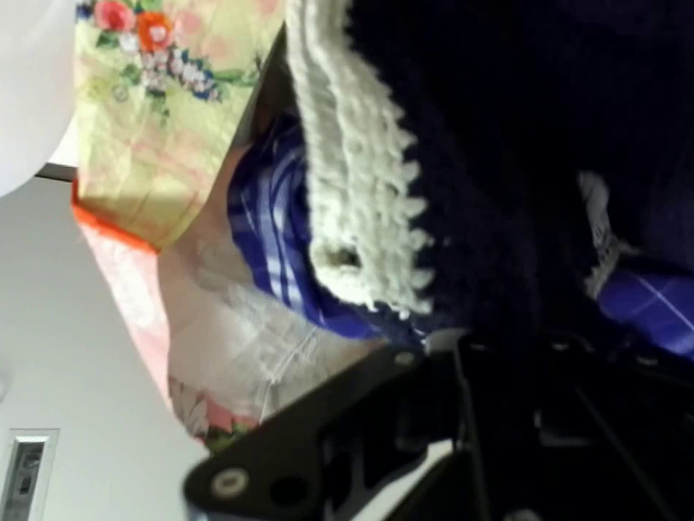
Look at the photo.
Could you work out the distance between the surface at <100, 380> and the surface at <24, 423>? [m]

About 0.29 m.

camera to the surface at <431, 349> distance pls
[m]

About 0.13 m.

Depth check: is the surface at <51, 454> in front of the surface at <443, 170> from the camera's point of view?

No.

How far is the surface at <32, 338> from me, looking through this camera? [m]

About 2.29 m.

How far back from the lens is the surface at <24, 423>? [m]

About 2.18 m.

